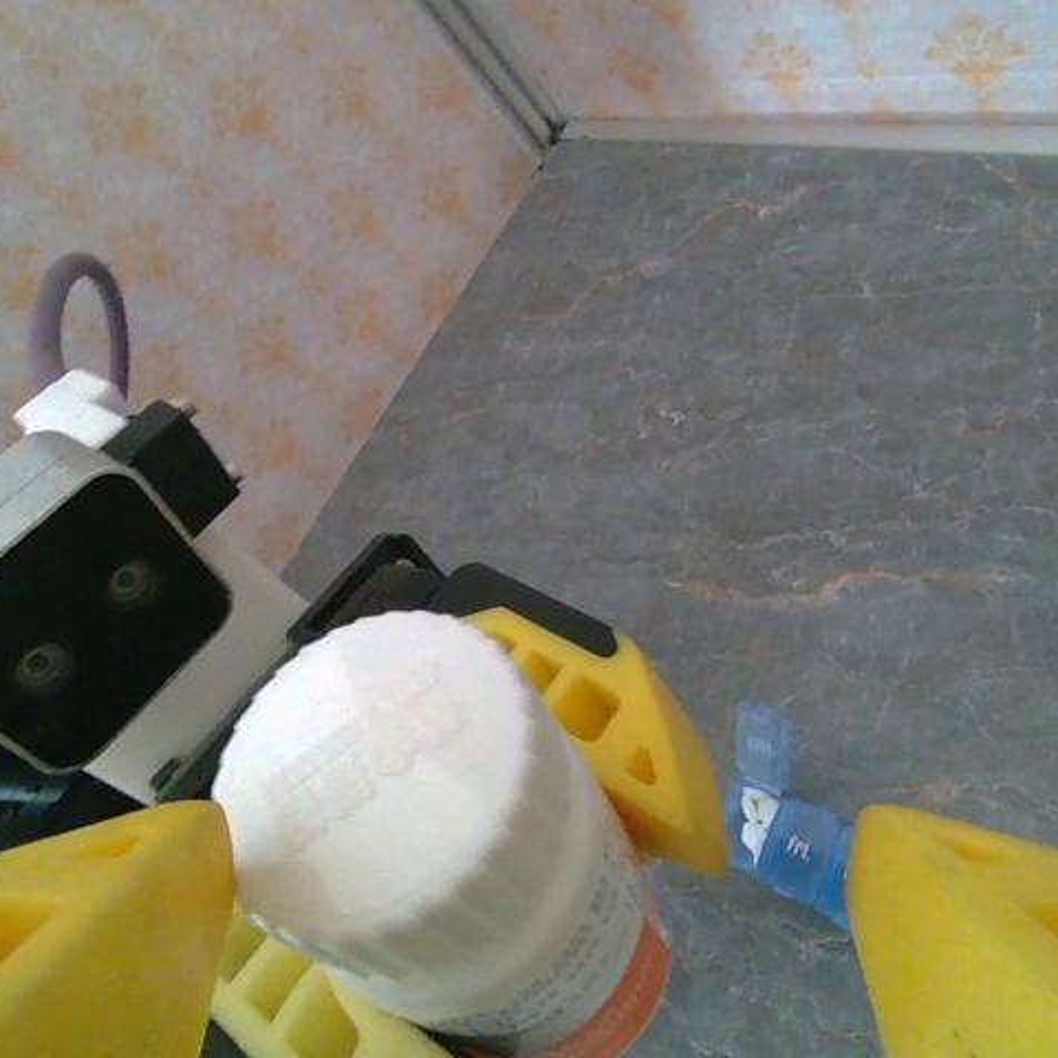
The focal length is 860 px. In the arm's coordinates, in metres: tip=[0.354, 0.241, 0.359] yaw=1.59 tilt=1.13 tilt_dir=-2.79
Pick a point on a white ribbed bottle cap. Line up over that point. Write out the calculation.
White ribbed bottle cap: at (391, 787)
Where the gripper would land: (543, 845)
Error right in the picture ≈ -0.013 m
Error up in the picture ≈ 0.006 m
Picture right, in the arm's axes = (cos(yaw), sin(yaw)) = (cos(1.59), sin(1.59)) = (-0.019, 1.000)
Picture up, in the arm's axes = (-sin(yaw), cos(yaw)) = (-1.000, -0.019)
Move = error right × picture right + error up × picture up = -0.013 × (-0.019, 1.000) + 0.006 × (-1.000, -0.019) = (-0.006, -0.013) m
Target = tip + move = (0.354, 0.241) + (-0.006, -0.013) = (0.348, 0.228) m
Distance to move = √((-0.006)² + (-0.013)²) = 0.014 m
Lined up before moving (within 0.02 m)? 0.014 < 0.02, so yes
